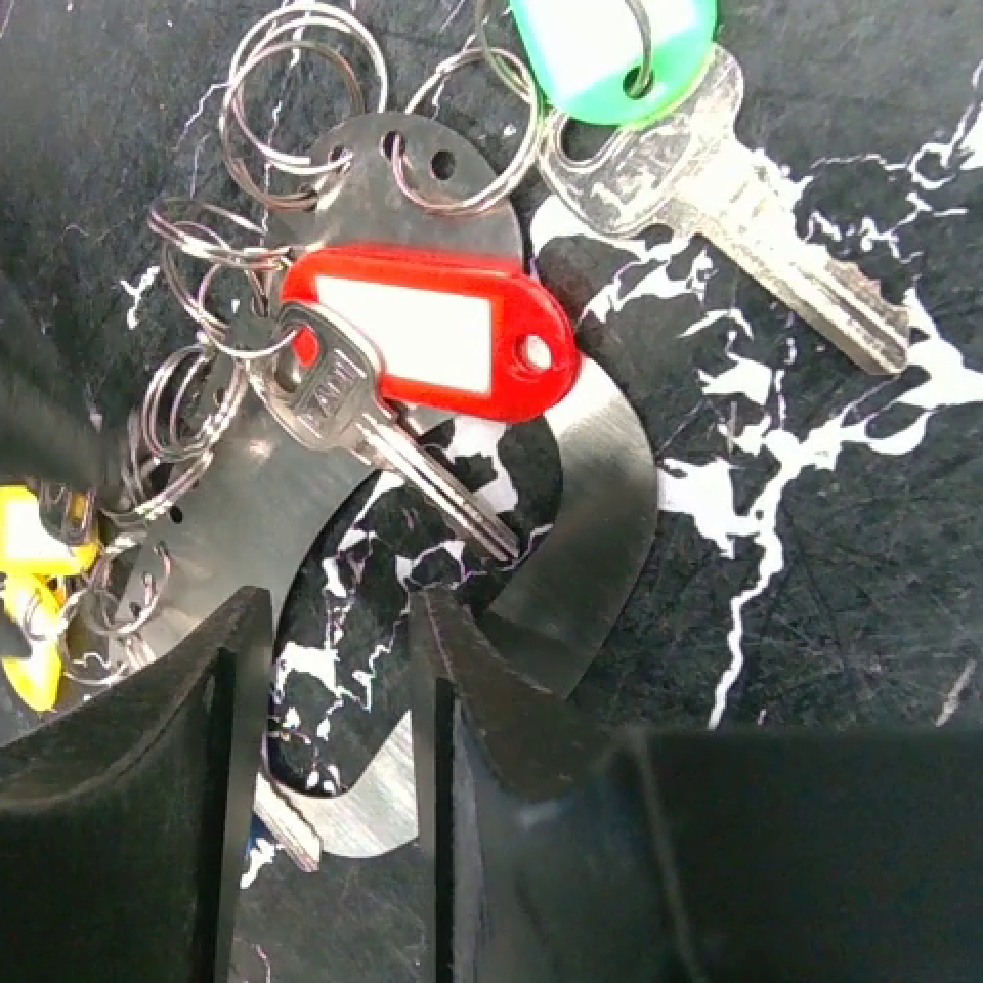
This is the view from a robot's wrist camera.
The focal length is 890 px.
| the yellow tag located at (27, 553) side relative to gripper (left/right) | left |
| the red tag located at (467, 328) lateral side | right |
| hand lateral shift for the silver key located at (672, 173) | right: 4 cm |
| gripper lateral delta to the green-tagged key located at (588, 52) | right: 3 cm |
